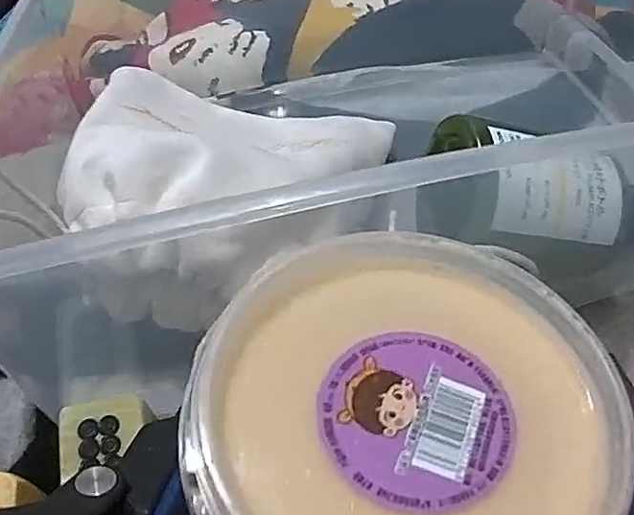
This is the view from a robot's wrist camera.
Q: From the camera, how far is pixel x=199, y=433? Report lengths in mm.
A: 72 mm
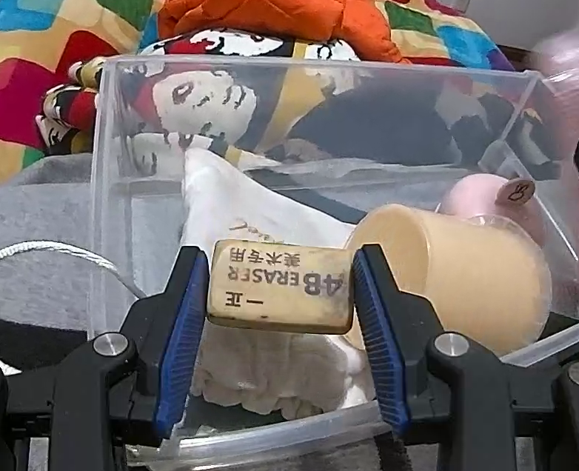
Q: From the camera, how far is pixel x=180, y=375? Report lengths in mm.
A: 85 mm
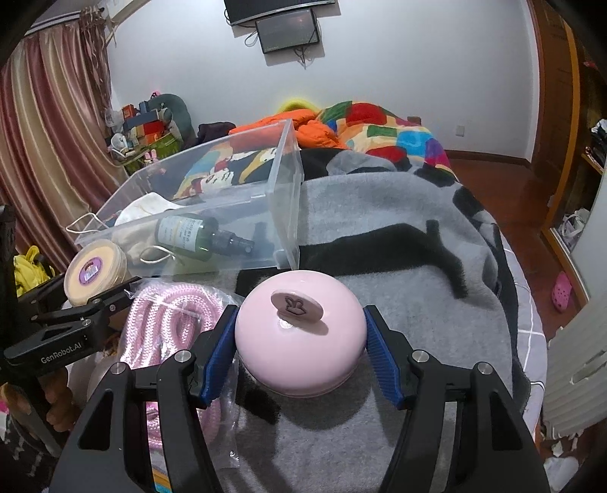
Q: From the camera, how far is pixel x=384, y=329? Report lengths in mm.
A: 90 mm
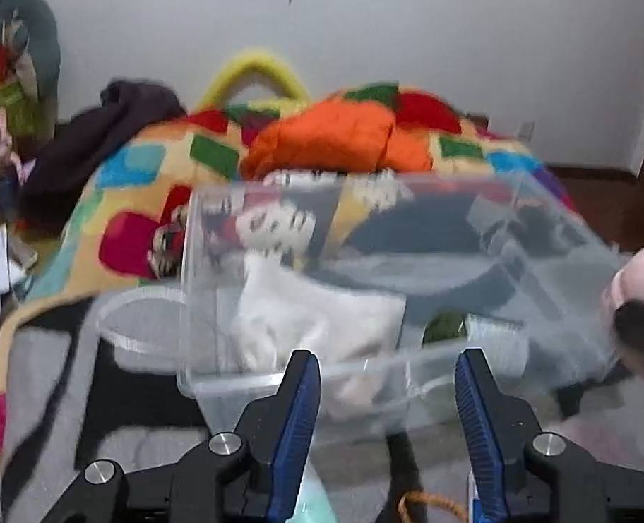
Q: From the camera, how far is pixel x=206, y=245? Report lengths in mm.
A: 282 mm
